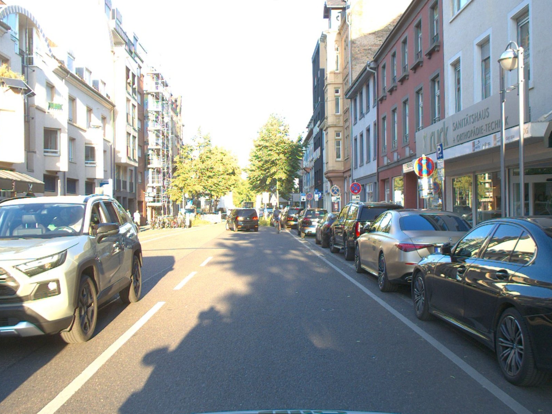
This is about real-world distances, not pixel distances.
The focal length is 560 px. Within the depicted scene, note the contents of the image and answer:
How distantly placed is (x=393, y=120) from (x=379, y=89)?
12.4 feet

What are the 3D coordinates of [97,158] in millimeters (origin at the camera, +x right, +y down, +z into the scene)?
(-13739, -3550, 42812)

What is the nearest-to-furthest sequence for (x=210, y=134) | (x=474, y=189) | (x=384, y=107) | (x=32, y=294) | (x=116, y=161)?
(x=32, y=294)
(x=474, y=189)
(x=384, y=107)
(x=116, y=161)
(x=210, y=134)

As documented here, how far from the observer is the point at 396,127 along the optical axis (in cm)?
2921

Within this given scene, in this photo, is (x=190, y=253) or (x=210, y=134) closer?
(x=190, y=253)

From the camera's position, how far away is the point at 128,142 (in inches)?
2027

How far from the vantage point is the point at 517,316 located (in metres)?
4.99

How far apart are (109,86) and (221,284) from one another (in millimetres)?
42049

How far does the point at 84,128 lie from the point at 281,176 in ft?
67.9

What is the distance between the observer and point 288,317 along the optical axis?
7751mm

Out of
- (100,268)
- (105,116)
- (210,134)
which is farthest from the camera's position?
(210,134)

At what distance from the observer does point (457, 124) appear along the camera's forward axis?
1604 centimetres

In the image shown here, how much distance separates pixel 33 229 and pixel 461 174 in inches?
600

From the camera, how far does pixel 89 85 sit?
4339cm

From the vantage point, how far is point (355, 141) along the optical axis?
4103 centimetres

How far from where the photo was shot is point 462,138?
15.7m

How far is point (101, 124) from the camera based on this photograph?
42768mm

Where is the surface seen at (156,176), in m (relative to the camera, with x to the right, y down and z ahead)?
(-13.48, -3.32, 62.86)

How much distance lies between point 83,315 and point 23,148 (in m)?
25.1

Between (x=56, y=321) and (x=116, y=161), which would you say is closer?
(x=56, y=321)

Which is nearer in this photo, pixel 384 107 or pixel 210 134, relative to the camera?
pixel 384 107

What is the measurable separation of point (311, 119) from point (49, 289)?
72.6 metres

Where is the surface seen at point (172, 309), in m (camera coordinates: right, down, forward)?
(-1.54, 1.46, 8.25)
